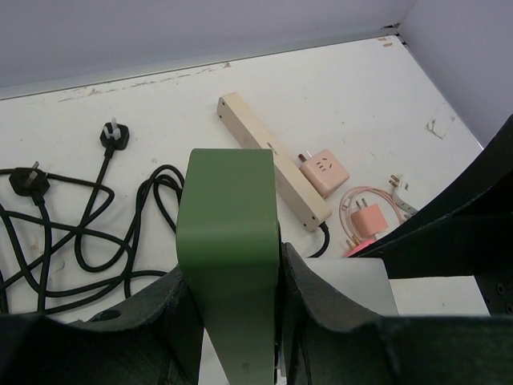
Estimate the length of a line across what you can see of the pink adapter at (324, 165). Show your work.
Real size ~ 5.6 cm
Opposite edges: (307, 180), (335, 157)
Size in the image = sqrt((335 - 307)**2 + (180 - 157)**2) = 36 px
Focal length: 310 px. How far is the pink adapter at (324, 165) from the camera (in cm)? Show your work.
Depth = focal length * real size / size in the image = 310 * 5.6 / 36 = 48.2 cm
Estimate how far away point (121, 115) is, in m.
0.480
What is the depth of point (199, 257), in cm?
9.4
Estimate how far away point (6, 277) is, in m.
0.356
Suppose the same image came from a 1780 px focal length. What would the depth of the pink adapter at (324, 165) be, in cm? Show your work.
Depth = focal length * real size / size in the image = 1780 * 5.6 / 36 = 276.9 cm
